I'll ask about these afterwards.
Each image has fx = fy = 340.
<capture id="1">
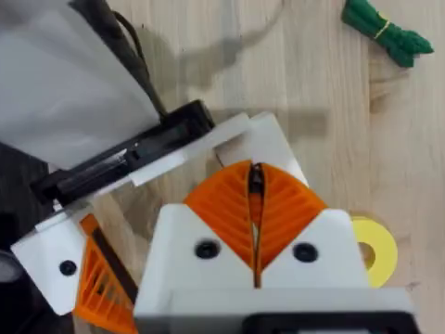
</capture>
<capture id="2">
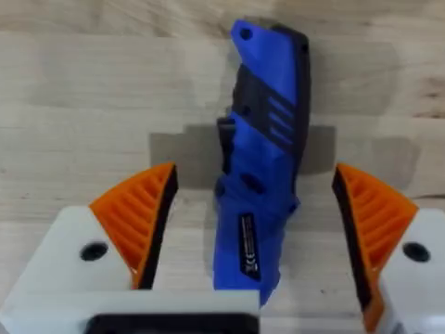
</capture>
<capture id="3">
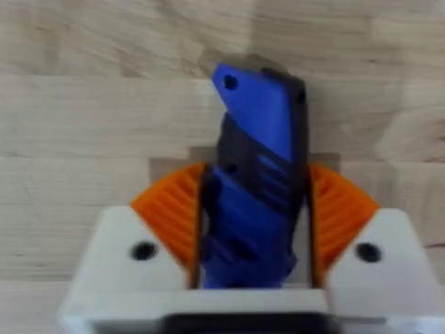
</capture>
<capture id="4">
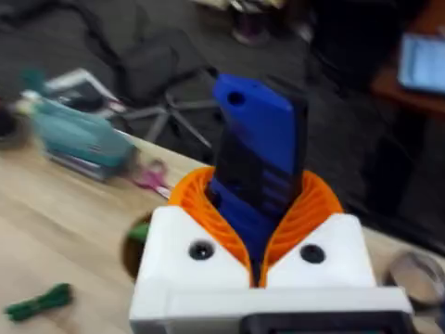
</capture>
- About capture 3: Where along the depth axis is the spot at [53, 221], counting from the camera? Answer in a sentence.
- Along the camera's viewing axis, the spot at [53, 221] is 23 cm out.
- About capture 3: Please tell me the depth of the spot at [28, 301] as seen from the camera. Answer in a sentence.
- Along the camera's viewing axis, the spot at [28, 301] is 25 cm out.
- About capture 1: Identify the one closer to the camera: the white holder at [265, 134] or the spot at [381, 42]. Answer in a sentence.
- Measured from the camera, the closer of the white holder at [265, 134] and the spot at [381, 42] is the white holder at [265, 134].
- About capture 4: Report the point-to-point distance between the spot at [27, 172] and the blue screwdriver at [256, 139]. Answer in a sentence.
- The straight-line distance between the spot at [27, 172] and the blue screwdriver at [256, 139] is 85 cm.
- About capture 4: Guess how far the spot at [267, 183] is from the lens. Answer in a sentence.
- Looking through the camera, the spot at [267, 183] is about 16 cm away.
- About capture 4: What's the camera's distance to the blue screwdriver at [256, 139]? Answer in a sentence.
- The blue screwdriver at [256, 139] lies at roughly 16 cm from the camera.
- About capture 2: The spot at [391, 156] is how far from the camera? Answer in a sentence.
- The camera's distance to the spot at [391, 156] comes out to 24 cm.
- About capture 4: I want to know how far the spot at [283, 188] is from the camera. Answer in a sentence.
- Along the camera's viewing axis, the spot at [283, 188] is 16 cm out.
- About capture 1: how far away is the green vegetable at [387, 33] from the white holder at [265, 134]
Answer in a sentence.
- Going straight from the white holder at [265, 134] to the green vegetable at [387, 33] covers 23 cm.
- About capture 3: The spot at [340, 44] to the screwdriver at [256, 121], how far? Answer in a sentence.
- The real-world distance between the spot at [340, 44] and the screwdriver at [256, 121] is approximately 6 cm.
